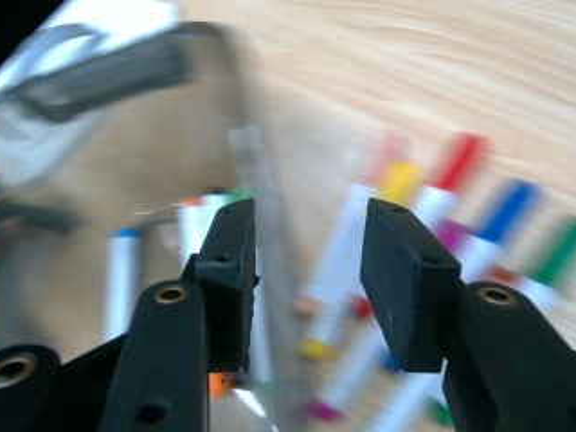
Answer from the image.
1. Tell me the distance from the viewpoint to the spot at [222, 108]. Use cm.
Looks like 33.0 cm.
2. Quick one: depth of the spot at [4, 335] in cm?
Approximately 29.7 cm.
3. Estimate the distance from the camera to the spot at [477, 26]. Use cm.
Estimated at 30.0 cm.
